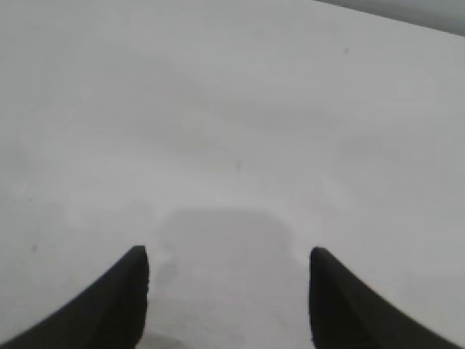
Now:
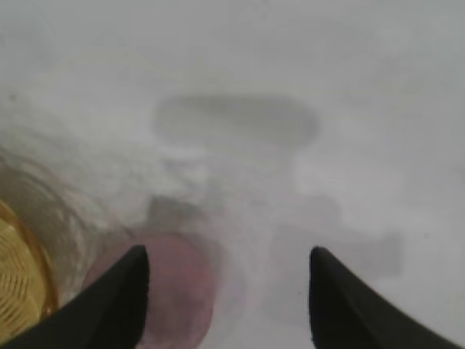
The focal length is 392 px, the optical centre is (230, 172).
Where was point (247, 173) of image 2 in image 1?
[224, 307]
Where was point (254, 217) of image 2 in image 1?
[232, 347]
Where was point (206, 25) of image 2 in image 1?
[190, 189]
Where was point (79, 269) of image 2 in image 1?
out of view
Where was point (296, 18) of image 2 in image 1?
[257, 182]
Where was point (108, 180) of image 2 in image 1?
hidden
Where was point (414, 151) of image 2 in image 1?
hidden
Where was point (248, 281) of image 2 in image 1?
out of view
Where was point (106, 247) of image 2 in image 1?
out of view
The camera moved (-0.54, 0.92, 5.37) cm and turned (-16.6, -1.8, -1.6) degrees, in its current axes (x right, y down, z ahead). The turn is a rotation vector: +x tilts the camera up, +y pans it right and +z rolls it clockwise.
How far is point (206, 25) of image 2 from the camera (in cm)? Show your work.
Match in image 1: (190, 189)
Lens distortion: small
Corrected for the turn = (190, 189) rotated by (16.6, 1.8, 1.6) degrees = (203, 73)
Disparity in y = 73 - 25 = 48 px
Pixels from centre = 73 - 172 = -99 px
Depth = (focal length × move down - pixels from centre × move ahead) / disparity = (392 × 0.92 - (-99) × 5.37) / 48 = (360.64 - (-531.63)) / 48 = 892.27 / 48 = 18.6 cm
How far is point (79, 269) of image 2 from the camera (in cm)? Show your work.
Match in image 1: out of view, so can't triangulate
Estimated depth ≈ 19.9 cm
